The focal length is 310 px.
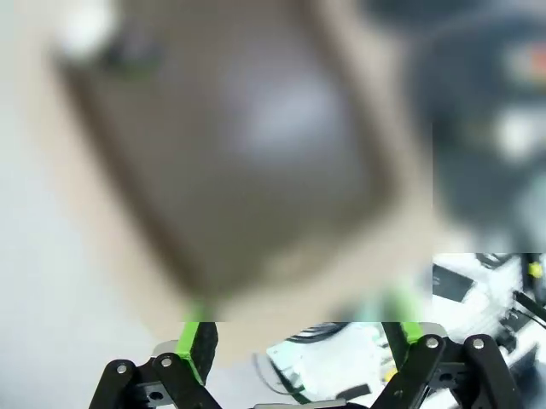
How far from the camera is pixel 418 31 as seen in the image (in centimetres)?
30.5

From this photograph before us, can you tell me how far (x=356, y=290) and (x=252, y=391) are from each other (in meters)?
0.356

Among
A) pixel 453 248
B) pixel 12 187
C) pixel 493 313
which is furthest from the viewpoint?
pixel 493 313

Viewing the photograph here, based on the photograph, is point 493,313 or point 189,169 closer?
point 189,169

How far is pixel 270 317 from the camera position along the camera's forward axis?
15.63 inches

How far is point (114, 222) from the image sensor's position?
34.4 cm

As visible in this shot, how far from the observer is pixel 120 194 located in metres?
0.332

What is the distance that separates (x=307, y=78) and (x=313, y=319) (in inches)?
12.14

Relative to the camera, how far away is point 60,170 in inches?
12.62

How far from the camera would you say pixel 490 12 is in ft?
0.972

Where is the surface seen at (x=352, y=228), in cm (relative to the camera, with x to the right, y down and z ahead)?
(9.8, 2.5, 37.0)

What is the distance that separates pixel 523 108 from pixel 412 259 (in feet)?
0.975

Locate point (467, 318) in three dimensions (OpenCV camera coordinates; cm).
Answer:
(48.9, 27.6, 63.7)

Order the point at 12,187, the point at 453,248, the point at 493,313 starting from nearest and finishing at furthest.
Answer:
the point at 12,187, the point at 453,248, the point at 493,313

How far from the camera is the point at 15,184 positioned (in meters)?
0.319

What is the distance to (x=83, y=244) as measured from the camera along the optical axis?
34.9 cm

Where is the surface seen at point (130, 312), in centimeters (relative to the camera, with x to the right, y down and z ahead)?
(-19.7, 14.3, 38.1)

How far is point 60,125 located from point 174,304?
0.273m

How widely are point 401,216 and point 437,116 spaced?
13.6 centimetres

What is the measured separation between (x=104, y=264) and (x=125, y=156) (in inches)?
5.77

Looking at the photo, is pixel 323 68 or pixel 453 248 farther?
pixel 453 248

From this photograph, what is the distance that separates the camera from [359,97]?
1.072 ft
